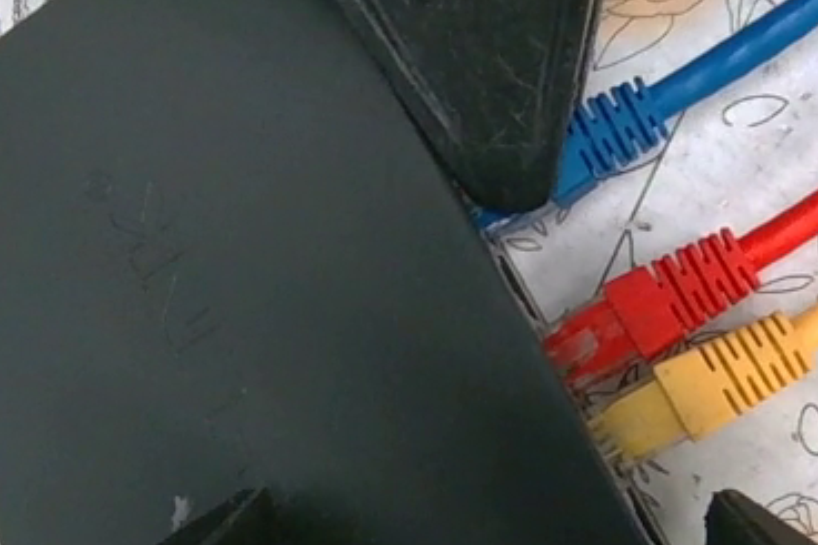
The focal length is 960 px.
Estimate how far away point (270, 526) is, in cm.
14.1
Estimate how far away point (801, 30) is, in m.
0.15
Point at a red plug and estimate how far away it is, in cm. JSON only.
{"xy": [679, 292], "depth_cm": 15.0}
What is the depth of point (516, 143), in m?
0.14
